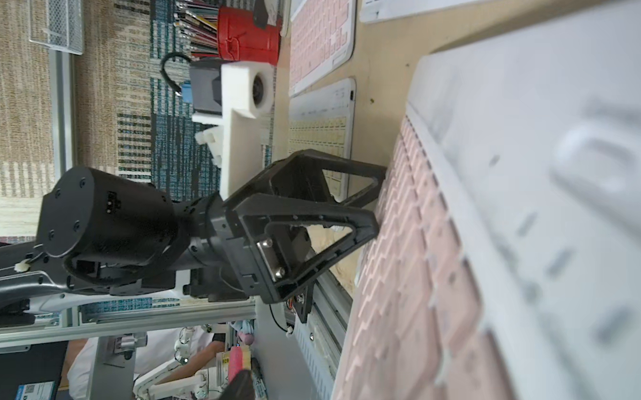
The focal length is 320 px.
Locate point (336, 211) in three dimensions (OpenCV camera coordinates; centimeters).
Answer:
(1.1, 0.7, 20.3)

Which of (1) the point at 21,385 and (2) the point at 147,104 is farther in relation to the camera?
(1) the point at 21,385

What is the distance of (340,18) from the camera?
0.341 metres

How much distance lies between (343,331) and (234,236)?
179 millimetres

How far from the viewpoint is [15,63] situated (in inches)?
23.74

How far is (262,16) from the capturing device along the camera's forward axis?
0.576 meters

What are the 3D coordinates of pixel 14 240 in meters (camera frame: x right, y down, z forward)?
(-0.612, 0.076, 0.663)

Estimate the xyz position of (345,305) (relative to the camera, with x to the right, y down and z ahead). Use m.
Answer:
(0.026, 0.100, 0.327)

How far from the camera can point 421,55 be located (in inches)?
8.57

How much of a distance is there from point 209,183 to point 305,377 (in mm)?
486

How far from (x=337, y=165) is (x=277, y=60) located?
1.571ft

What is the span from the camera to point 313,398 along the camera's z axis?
40.8 cm

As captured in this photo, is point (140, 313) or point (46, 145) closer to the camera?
point (46, 145)

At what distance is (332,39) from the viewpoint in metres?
0.364

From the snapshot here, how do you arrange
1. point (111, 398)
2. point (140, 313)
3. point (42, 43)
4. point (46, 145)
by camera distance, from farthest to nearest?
point (111, 398) → point (140, 313) → point (46, 145) → point (42, 43)

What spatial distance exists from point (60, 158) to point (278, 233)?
64.9cm

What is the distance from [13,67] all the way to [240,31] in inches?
16.27

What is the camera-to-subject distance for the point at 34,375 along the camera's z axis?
768 millimetres

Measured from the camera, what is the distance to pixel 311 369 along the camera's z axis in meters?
0.414

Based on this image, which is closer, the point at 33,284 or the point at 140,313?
the point at 33,284

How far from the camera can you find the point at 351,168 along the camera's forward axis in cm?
26.4

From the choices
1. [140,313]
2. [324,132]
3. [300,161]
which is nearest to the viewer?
[300,161]
